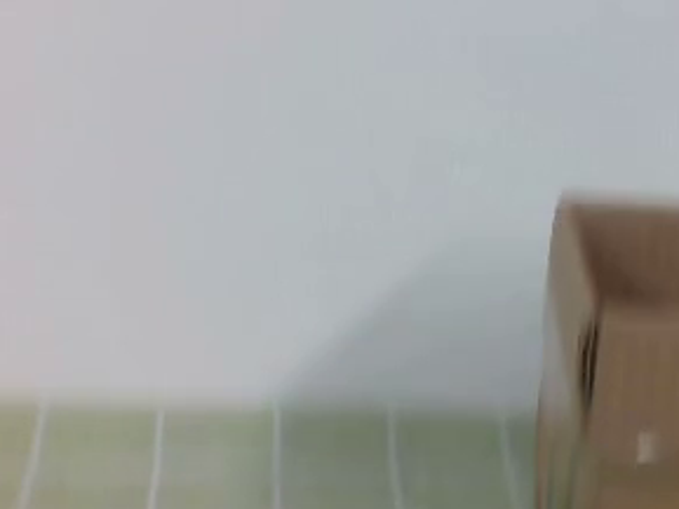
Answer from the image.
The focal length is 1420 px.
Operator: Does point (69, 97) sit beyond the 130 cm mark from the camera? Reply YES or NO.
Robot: NO
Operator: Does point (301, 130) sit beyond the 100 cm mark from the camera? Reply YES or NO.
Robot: NO
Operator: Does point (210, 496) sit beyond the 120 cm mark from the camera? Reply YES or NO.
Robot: NO
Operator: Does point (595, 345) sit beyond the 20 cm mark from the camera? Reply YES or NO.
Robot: YES
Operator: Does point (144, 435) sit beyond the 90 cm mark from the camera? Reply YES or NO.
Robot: NO
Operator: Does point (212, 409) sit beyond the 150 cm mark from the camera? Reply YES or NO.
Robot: NO
